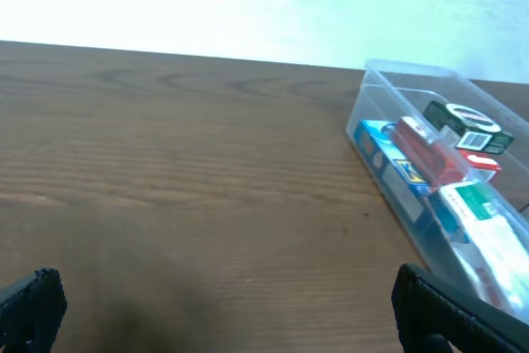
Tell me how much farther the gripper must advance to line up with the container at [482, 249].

14.1 cm

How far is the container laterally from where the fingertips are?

right 20.6 cm

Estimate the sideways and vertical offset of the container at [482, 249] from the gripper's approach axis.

right 20.6 cm, down 10.9 cm

